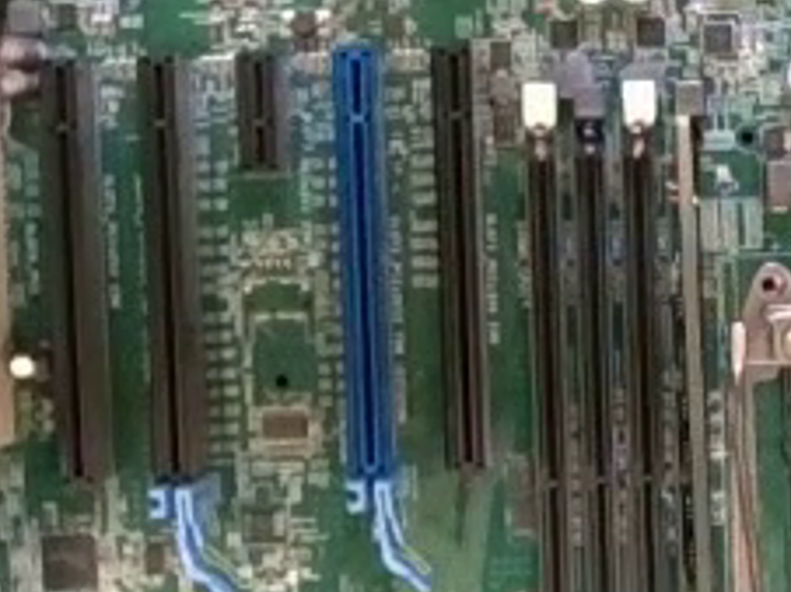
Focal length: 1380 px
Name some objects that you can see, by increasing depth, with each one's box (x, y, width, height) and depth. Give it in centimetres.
black PCIe slot: [42, 63, 74, 417], 28.7 cm
black PCIe slot: [140, 56, 70, 424], 28.9 cm
black RAM slot: [234, 49, 56, 126], 29.1 cm
blue PCIe slot: [332, 46, 98, 546], 29.3 cm
black PCIe slot: [430, 46, 60, 423], 29.5 cm

